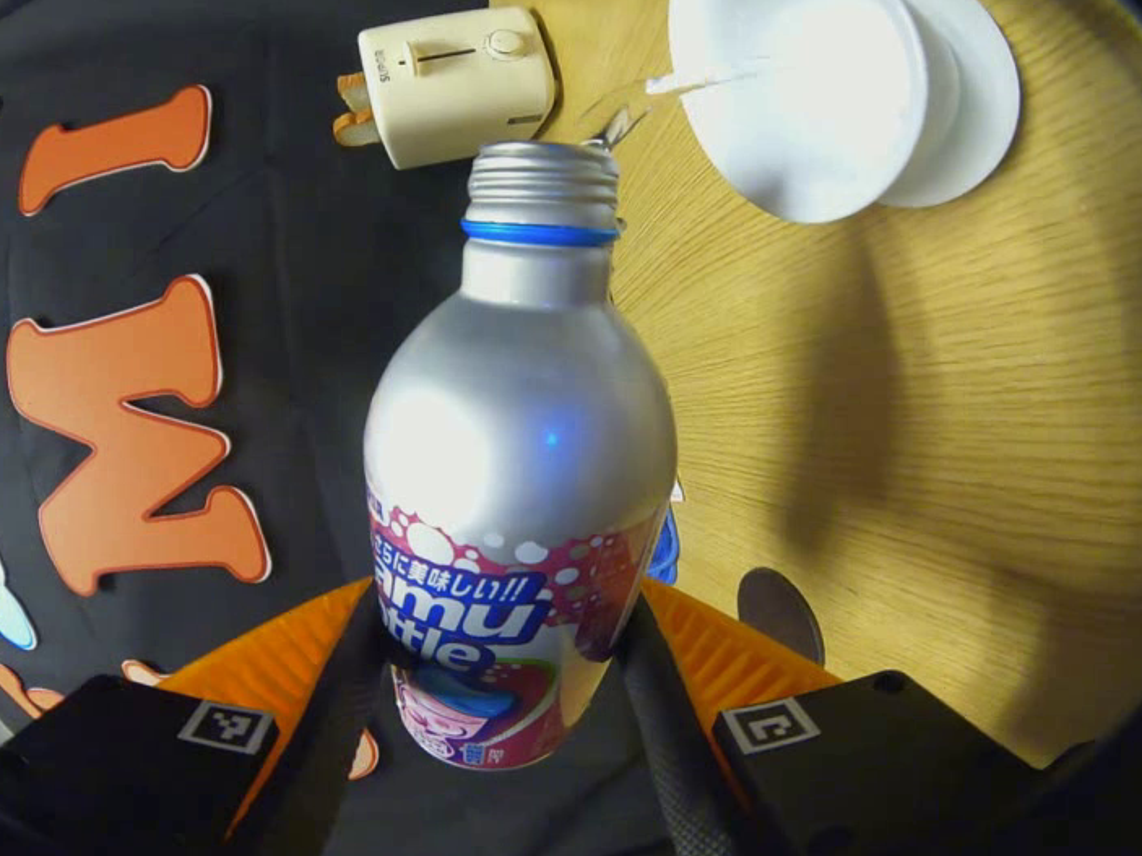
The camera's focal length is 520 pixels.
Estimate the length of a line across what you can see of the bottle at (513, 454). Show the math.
Physical span ≈ 5.7 cm
Edges: (366, 467), (675, 441)
Span in pixels = √((675 − 366)² + (467 − 441)²) = 310 px
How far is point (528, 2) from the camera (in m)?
0.335
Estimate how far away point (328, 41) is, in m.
0.433
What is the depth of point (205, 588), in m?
0.466
